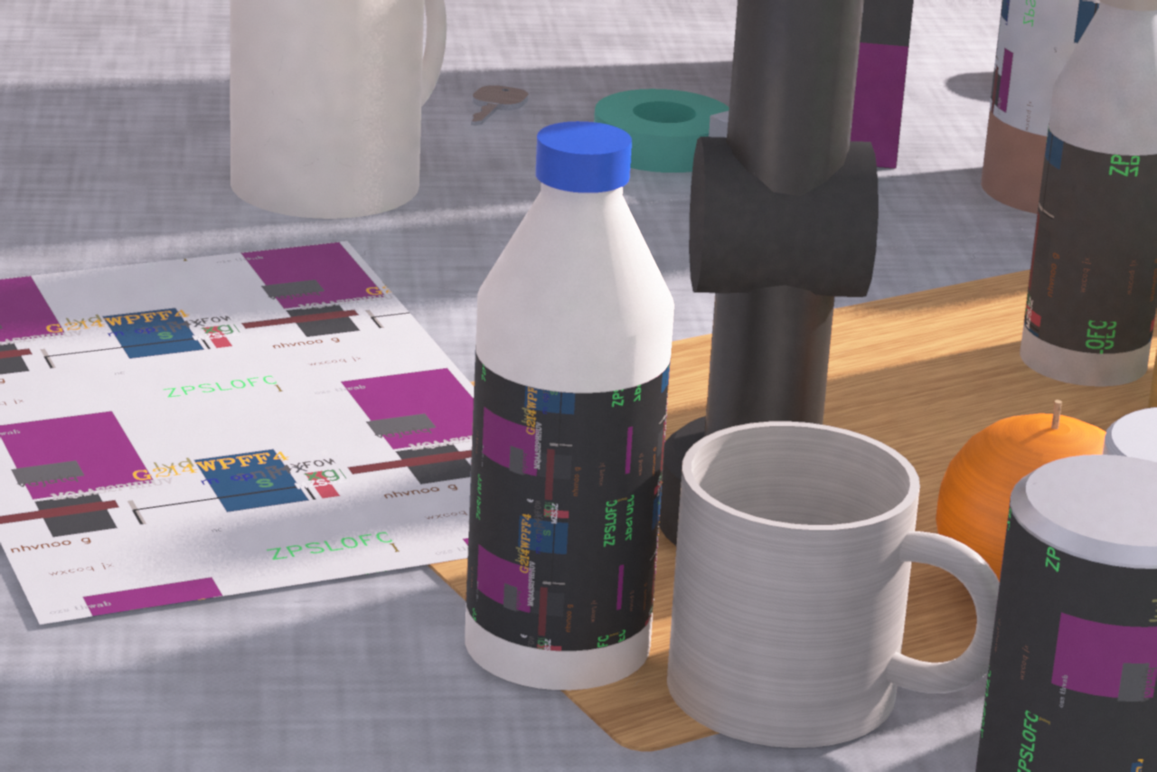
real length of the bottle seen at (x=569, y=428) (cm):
19.1
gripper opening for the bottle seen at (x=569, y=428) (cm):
6.3
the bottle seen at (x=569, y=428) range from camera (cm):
91.2
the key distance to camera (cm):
147.6
